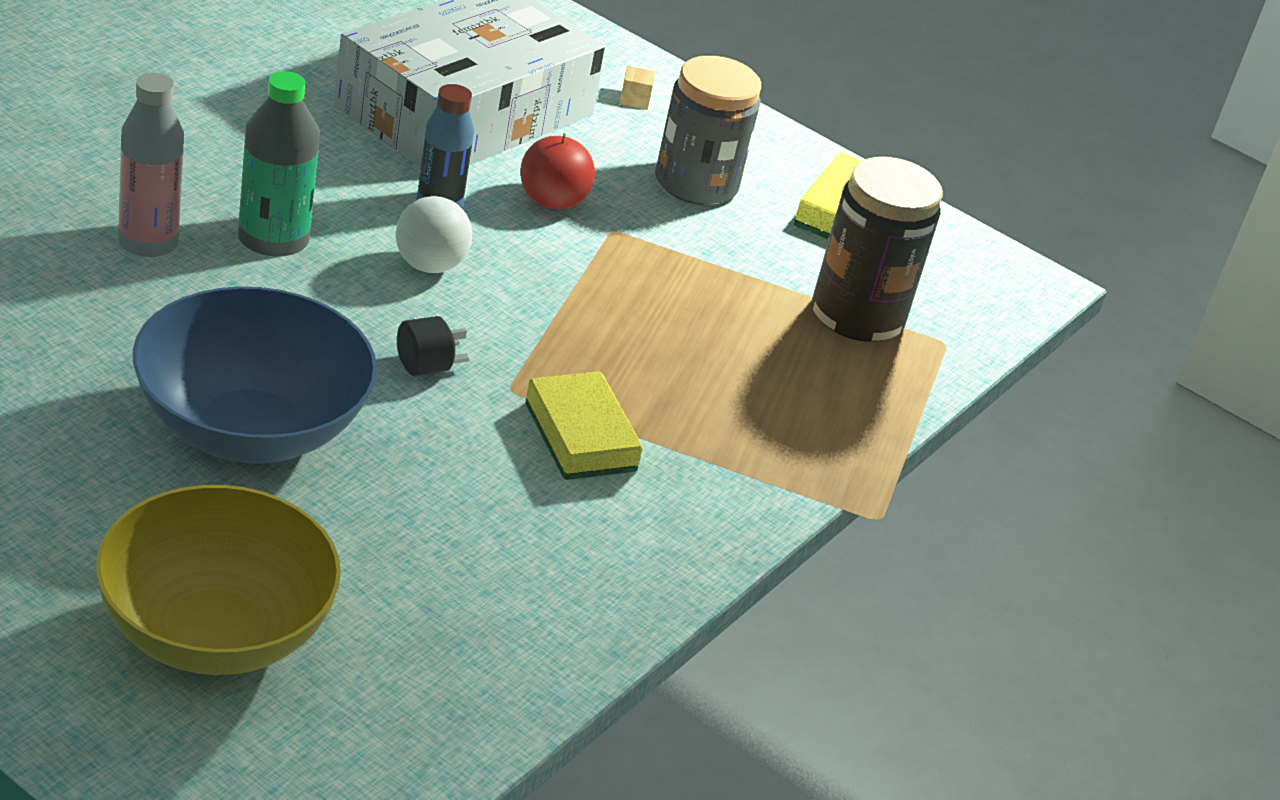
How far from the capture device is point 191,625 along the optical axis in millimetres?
1513

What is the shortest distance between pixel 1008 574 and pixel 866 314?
901 millimetres

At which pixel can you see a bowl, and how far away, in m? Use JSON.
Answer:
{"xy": [253, 372], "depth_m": 1.731}

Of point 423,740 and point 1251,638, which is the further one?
point 1251,638

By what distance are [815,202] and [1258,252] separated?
112.2 cm

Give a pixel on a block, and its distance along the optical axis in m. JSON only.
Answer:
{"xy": [637, 87], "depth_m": 2.160}

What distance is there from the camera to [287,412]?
1709mm

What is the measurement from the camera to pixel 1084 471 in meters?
2.905

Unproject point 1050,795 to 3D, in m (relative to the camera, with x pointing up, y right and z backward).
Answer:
(-0.446, 0.463, -2.429)

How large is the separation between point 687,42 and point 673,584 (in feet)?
6.981

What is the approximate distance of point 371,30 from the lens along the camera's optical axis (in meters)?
2.042

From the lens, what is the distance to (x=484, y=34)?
207.4cm

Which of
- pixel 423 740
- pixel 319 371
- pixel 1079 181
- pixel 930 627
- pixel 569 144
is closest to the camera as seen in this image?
pixel 423 740

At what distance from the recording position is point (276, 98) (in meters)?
1.794

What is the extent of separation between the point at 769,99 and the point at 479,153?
5.108ft

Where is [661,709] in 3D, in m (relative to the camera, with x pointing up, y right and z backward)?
(-0.349, 0.024, -2.426)

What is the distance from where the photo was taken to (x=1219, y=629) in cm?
270.2

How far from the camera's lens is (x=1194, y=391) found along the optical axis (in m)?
3.089

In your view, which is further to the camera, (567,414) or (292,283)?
(292,283)
